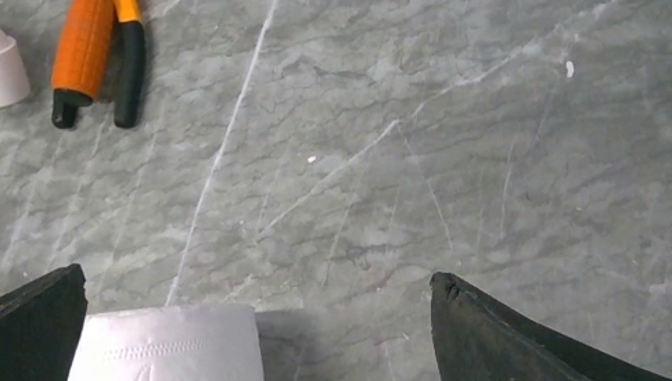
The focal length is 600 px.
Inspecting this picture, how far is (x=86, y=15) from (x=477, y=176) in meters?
0.221

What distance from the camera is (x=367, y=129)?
30.7cm

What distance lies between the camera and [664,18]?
29.5 cm

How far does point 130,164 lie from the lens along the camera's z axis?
32.5 centimetres

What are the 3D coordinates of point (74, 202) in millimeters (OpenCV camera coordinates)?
(-148, 7, 326)

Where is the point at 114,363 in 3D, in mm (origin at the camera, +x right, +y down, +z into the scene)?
(-74, 58, 192)

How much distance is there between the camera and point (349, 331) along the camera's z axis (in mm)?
287

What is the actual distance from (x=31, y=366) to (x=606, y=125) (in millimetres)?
262

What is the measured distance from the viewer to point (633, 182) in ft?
0.923

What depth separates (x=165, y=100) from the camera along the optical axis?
0.329 metres

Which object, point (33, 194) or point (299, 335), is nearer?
point (299, 335)

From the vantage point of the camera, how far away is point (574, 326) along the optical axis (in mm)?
272

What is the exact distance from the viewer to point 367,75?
12.33 inches

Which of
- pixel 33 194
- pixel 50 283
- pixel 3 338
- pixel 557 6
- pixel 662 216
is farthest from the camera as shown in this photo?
pixel 33 194

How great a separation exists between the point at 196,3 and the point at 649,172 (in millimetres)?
247

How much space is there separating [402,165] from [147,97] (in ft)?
0.485

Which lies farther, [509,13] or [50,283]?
[509,13]

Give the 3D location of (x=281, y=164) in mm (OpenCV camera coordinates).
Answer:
(-29, -13, 311)

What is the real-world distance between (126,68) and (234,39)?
62 mm

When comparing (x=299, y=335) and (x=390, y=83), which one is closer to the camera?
(x=299, y=335)

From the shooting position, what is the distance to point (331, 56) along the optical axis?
1.046ft

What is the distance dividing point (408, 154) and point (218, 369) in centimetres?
14.3

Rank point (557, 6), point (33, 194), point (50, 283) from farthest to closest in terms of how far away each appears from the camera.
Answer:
point (33, 194) → point (557, 6) → point (50, 283)
